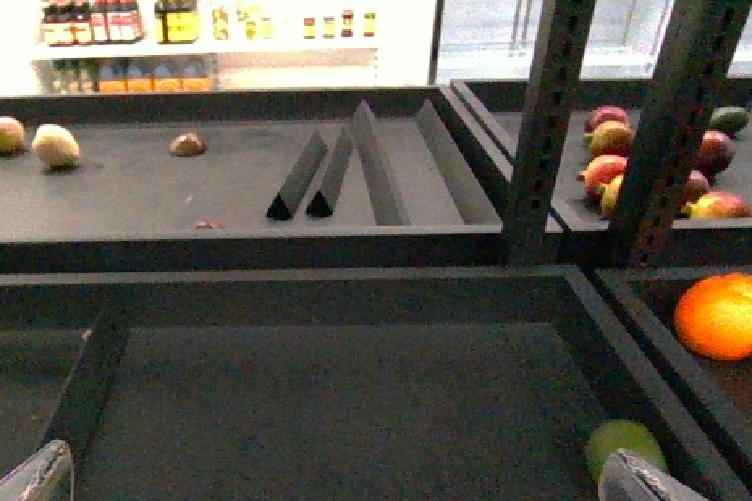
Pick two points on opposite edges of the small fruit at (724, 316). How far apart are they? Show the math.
Real span ~ 10.4 cm
Edge pixels: (717, 275), (732, 361)
Apparent span = sqrt((732 - 717)**2 + (361 - 275)**2) = 87 px
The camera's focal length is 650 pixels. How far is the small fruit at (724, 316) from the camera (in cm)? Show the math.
Distance from the camera = focal length * real span / apparent span = 650 * 10.4 / 87 = 77.7 cm
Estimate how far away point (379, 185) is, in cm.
115.2
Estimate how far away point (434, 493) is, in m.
0.614
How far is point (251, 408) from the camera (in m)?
0.720
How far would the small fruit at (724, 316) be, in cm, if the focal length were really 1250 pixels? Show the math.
Distance from the camera = focal length * real span / apparent span = 1250 * 10.4 / 87 = 149.4 cm
